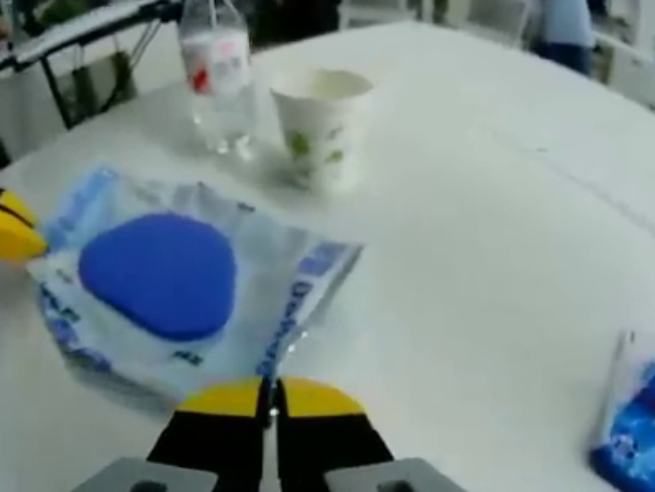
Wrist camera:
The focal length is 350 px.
<question>how far away is the spot at pixel <368, 332> from the camera in this shot
A rough figure will do.</question>
<answer>Approximately 187mm</answer>
<question>How far back from the lens is the spot at pixel <68, 464>? A rough figure will do.</question>
<answer>Approximately 116mm</answer>
<question>Tell which is farther away: the spot at pixel <332, 248> or the spot at pixel <515, 160>.</question>
<answer>The spot at pixel <515, 160></answer>
